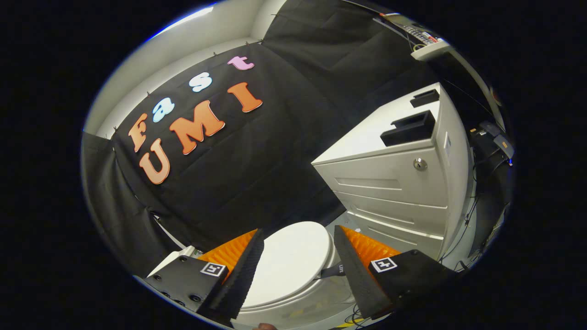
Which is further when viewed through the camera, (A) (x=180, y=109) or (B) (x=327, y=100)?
(B) (x=327, y=100)

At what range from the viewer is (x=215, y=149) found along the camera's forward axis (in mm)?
906

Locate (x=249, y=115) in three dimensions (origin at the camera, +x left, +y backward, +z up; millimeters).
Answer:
(354, -984, 466)

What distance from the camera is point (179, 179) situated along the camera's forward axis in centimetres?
82.1

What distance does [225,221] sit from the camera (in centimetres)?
93.9

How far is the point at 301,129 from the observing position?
1.10 m

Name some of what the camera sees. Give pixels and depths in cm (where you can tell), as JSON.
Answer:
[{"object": "black booth wall", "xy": [275, 151], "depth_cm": 104.0}, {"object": "white toilet lid", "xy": [293, 263]}, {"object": "white drawer cabinet", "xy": [394, 183], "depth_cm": 20.4}]

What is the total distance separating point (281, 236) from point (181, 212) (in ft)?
3.06

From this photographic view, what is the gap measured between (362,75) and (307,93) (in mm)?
496

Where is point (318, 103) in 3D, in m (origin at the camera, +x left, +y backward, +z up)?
(-0.172, -1.116, 0.636)

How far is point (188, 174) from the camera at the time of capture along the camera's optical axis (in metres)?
0.84

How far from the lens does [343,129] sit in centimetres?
117.8

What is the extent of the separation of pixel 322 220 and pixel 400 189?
1.08 m

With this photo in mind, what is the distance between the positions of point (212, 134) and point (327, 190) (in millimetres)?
999

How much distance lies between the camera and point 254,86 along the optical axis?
0.99 m

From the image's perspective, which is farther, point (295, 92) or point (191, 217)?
point (295, 92)

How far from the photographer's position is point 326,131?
45.13 inches
